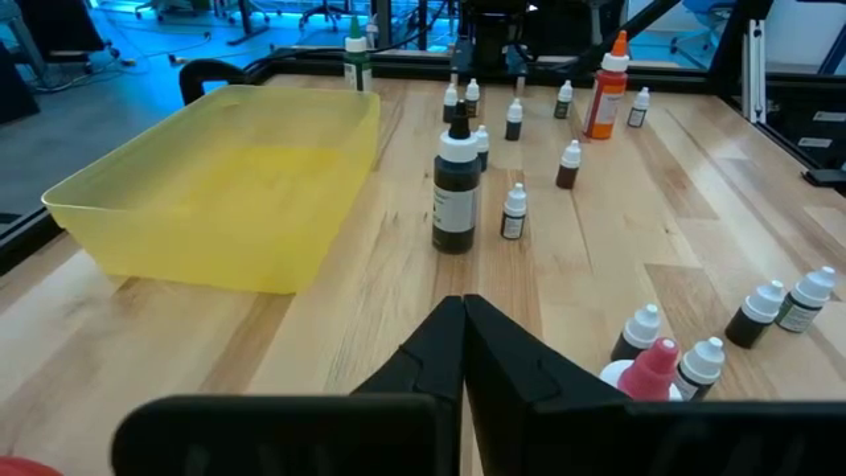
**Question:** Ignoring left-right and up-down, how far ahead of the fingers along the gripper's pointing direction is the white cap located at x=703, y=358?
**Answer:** 9 cm

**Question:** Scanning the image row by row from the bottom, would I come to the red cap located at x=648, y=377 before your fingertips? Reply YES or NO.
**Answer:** YES

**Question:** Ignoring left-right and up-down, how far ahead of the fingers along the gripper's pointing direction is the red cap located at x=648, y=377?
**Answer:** 6 cm

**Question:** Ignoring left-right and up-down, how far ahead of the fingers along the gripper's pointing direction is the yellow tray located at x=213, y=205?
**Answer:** 29 cm

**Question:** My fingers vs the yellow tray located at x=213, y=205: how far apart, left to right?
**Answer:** 21 cm left

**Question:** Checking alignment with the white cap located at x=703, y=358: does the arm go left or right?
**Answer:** right

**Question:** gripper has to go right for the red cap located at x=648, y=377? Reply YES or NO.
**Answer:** YES

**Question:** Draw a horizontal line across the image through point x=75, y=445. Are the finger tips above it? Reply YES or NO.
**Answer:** YES

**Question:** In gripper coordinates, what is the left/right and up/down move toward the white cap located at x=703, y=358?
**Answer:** 13 cm right, 8 cm down

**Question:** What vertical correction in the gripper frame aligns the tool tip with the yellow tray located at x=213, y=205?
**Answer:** 5 cm down

